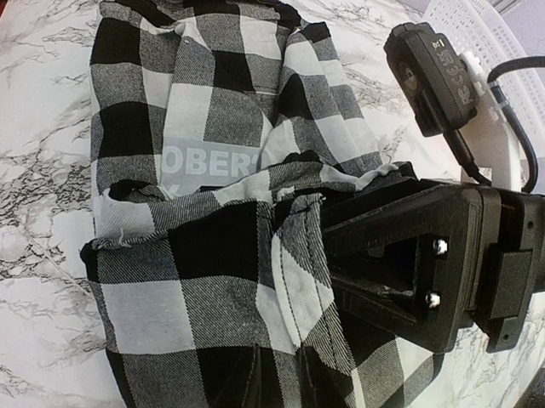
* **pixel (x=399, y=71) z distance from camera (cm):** 12.5
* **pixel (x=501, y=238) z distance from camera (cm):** 8.4
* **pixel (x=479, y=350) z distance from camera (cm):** 25.2
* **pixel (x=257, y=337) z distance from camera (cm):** 13.6
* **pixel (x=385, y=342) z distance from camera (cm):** 16.9
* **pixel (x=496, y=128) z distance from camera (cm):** 10.0
